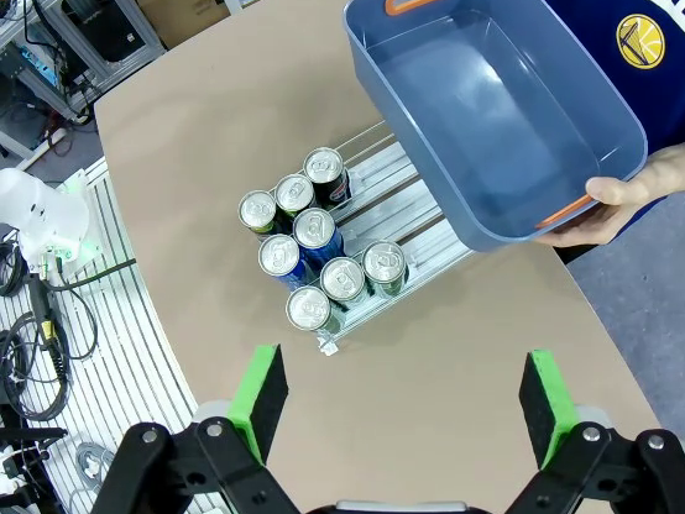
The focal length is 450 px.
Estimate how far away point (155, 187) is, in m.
0.712
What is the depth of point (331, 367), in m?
0.624
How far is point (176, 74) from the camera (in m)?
0.777
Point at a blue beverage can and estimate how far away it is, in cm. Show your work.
Location: (317, 235)
Opposite edges: (300, 246), (335, 227)
Span in pixels = √((335 - 300)² + (246 - 227)²) = 40 px
True span ≈ 4.8 cm
Distance = focal length · true span / span in pixels = 450 · 4.8 / 40 = 54.0 cm
